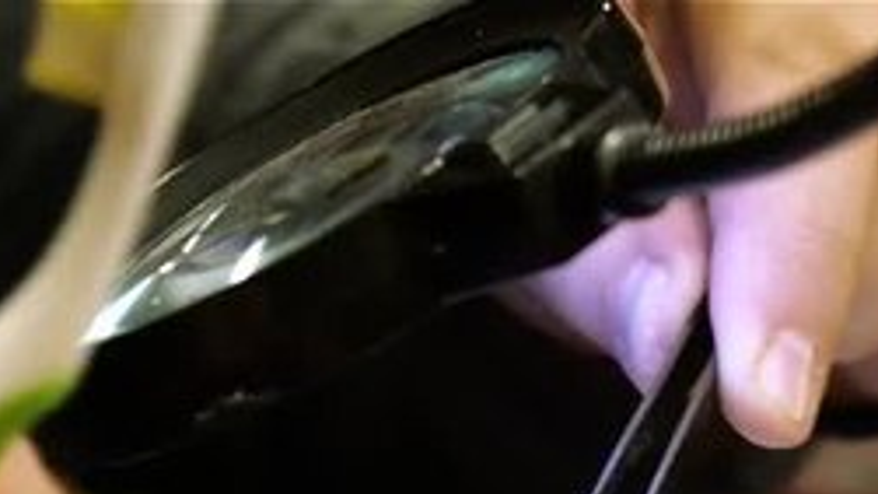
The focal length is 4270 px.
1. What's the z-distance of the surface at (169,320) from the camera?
565 millimetres.
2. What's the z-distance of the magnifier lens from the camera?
583 millimetres.
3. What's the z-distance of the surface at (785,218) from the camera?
681 millimetres.
